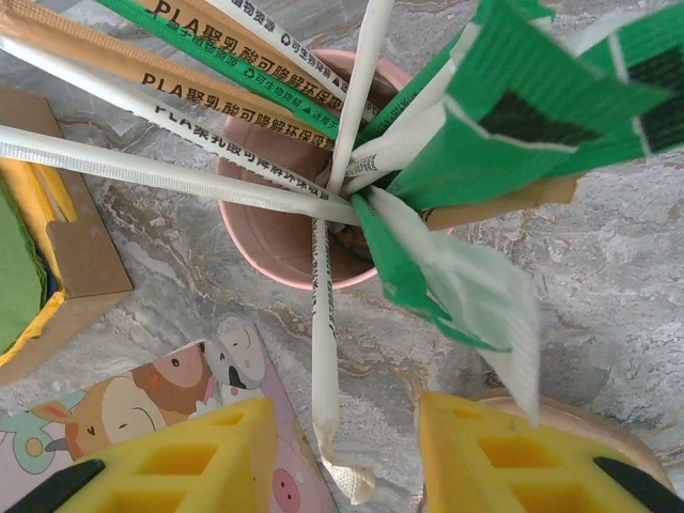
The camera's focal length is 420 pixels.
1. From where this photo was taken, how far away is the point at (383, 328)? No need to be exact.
~28 cm.
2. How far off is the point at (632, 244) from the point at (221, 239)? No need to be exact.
~27 cm.
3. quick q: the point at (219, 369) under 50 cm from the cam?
Yes.
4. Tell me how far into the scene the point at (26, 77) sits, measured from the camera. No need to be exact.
~39 cm.
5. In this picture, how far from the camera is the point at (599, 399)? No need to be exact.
~23 cm.
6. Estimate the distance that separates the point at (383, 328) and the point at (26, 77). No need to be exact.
~41 cm.
